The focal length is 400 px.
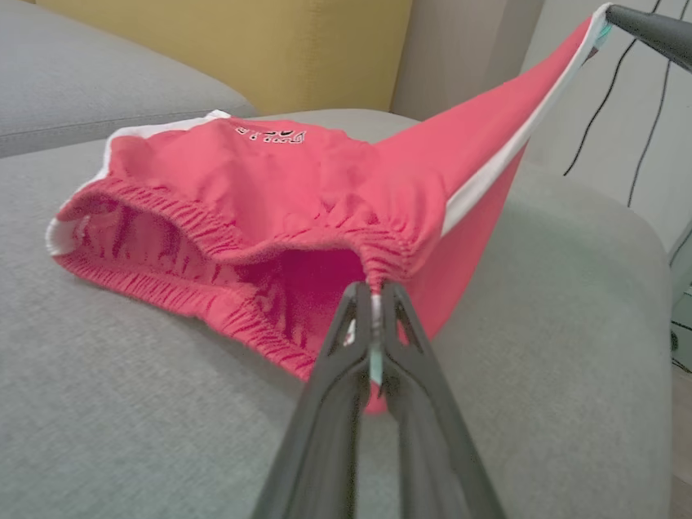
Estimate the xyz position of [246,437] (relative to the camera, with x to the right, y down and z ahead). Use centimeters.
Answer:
(-3.5, 6.4, 14.3)

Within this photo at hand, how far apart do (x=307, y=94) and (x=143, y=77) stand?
10.28 inches

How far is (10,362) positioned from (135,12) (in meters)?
1.032

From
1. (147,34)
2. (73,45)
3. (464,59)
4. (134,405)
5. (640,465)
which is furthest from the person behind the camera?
(147,34)

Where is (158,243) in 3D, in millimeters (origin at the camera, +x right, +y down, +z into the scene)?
(-86, -7, 188)

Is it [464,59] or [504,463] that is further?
[464,59]

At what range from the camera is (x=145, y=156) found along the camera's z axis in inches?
8.21

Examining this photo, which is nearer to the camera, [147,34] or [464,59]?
[464,59]

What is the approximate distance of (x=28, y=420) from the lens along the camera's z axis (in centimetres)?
13.5

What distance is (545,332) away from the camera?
0.740 ft

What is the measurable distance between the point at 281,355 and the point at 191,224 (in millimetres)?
66

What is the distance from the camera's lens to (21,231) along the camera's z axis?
214mm

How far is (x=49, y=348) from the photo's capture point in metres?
0.158

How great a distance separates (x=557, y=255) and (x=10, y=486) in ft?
1.084

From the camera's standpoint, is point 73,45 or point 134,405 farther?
point 73,45

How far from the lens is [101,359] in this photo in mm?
157

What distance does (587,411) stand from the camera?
0.189m

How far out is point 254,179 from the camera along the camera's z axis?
8.26 inches

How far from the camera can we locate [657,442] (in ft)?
0.608

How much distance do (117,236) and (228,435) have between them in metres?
0.110

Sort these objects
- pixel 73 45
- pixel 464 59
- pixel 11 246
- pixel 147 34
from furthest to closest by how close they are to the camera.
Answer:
pixel 147 34 → pixel 464 59 → pixel 73 45 → pixel 11 246

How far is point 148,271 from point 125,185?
39 mm

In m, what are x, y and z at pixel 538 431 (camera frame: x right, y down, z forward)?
(0.087, 0.078, 0.173)
